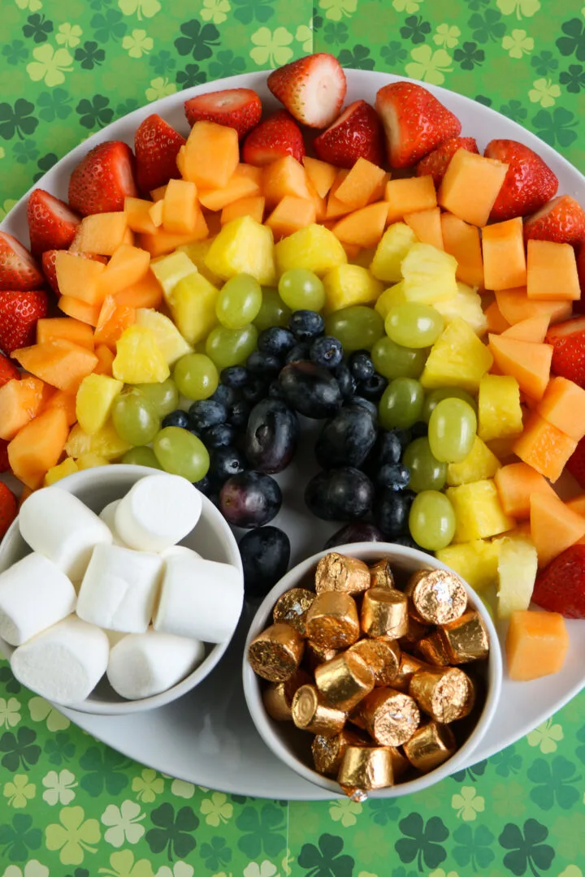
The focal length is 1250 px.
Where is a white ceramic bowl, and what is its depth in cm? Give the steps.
Location: (299, 738)
Edges: (253, 721), (488, 614)
Size in pixels = sqrt((488 - 253)^2 + (721 - 614)^2) = 258 px
Real size: about 9.3 cm
Distance from the camera = focal length * real size / size in pixels = 1250 * 9.3 / 258 = 45.1 cm
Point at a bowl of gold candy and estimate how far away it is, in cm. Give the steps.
Location: (373, 670)
Edges: (249, 635), (496, 705)
Size in pixels = sqrt((496 - 249)^2 + (705 - 635)^2) = 257 px
Real size: about 9.1 cm
Distance from the camera = focal length * real size / size in pixels = 1250 * 9.1 / 257 = 44.3 cm
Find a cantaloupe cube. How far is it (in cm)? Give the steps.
Location: (471, 186)
Edges: (461, 218), (481, 155)
Size in pixels = sqrt((481 - 461)^2 + (218 - 155)^2) = 66 px
Real size: about 2.6 cm
Distance from the camera = focal length * real size / size in pixels = 1250 * 2.6 / 66 = 49.2 cm
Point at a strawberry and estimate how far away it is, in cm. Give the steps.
Location: (413, 122)
Edges: (390, 83), (429, 152)
Size in pixels = sqrt((429 - 390)^2 + (152 - 83)^2) = 79 px
Real size: about 3.2 cm
Distance from the camera = focal length * real size / size in pixels = 1250 * 3.2 / 79 = 50.6 cm
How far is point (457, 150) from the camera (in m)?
0.502
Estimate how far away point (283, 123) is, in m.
0.513
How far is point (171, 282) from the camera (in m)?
0.503
